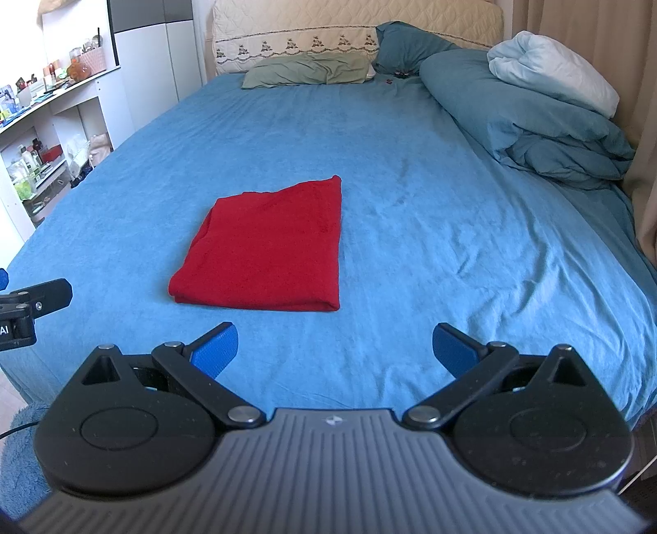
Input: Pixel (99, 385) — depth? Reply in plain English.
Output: Relative to the camera, pixel (99, 385) sits at a depth of 5.5 centimetres.
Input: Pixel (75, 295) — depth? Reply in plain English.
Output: Relative to the camera, pixel (75, 295) sits at a depth of 40.4 centimetres.
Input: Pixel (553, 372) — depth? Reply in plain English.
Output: Relative to the camera, pixel (553, 372) sits at a depth of 6.4 centimetres.
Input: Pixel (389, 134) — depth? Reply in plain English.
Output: Relative to the camera, pixel (389, 134) sits at a depth of 88.2 centimetres.
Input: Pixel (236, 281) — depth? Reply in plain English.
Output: Relative to the camera, pixel (236, 281) sits at a depth of 43.5 centimetres.
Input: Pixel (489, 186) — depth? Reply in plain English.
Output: Relative to the camera, pixel (489, 186) sits at a depth of 64.2 centimetres.
